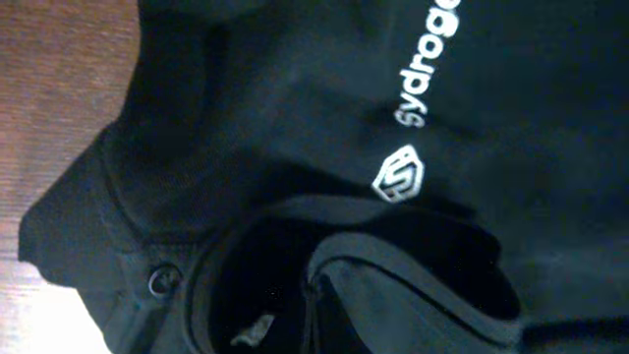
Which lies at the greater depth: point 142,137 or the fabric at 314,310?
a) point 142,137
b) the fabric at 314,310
a
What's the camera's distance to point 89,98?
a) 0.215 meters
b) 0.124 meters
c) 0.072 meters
b
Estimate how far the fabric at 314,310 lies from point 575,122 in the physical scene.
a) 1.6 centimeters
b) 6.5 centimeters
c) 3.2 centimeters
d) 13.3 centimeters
d
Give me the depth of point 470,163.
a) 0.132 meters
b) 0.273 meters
a
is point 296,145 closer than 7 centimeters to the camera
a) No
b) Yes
a
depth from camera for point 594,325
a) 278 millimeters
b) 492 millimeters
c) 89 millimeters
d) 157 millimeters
d
